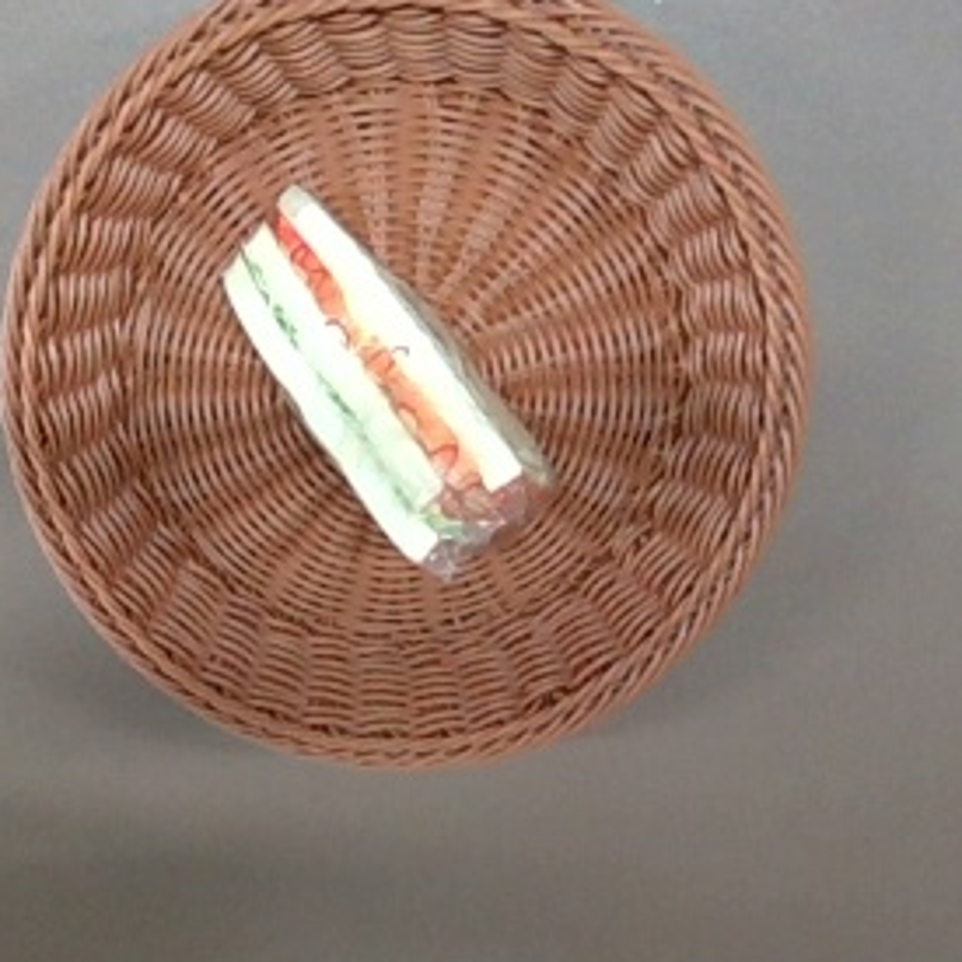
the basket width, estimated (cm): 29
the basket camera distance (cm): 50
